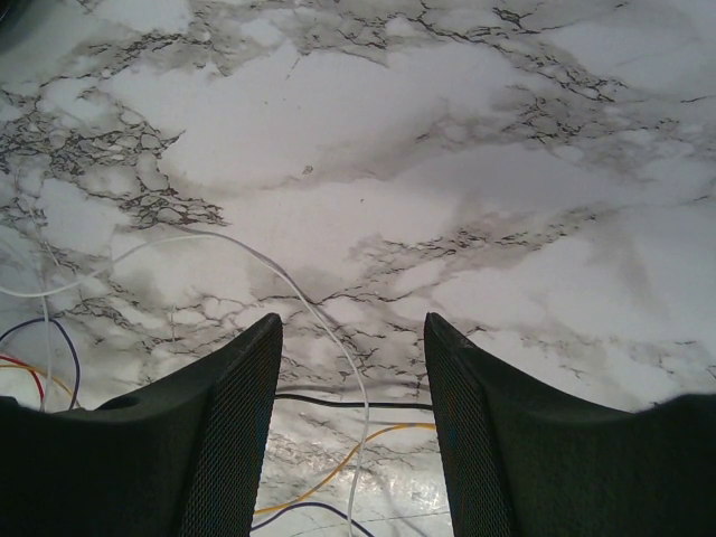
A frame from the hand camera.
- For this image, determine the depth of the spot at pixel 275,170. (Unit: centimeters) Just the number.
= 23.8
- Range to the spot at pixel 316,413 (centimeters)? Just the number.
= 24.7
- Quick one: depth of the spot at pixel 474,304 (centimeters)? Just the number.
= 22.4
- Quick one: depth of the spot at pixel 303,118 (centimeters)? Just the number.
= 23.2
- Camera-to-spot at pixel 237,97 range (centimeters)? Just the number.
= 23.8
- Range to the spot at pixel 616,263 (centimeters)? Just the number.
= 20.9
